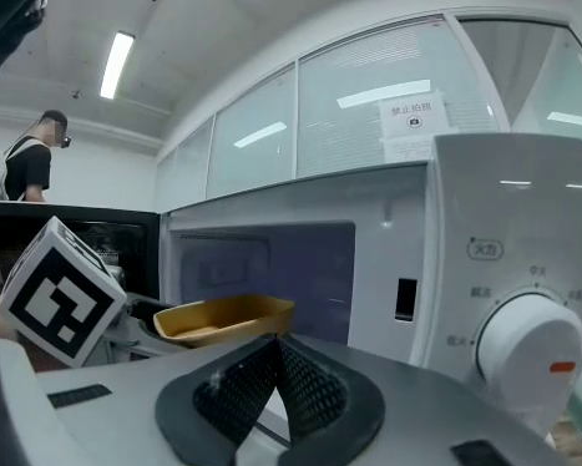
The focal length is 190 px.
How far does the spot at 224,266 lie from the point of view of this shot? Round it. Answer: 39 cm.
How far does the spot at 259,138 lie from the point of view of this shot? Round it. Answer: 137 cm.
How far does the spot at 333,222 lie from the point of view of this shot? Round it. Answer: 12 cm.
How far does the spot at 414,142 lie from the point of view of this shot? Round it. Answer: 75 cm.
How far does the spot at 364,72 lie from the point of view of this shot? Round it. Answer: 89 cm.
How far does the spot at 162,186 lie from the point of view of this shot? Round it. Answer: 271 cm.
